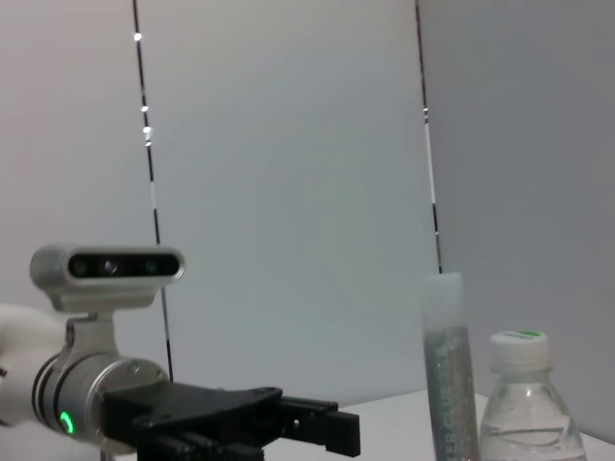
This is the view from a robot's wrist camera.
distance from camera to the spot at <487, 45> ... 72.6 cm
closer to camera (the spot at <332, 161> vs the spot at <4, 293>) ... the spot at <4, 293>
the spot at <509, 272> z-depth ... 72.7 cm
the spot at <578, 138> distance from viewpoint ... 60.5 cm
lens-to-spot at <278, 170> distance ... 80.6 cm
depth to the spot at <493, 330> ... 76.7 cm
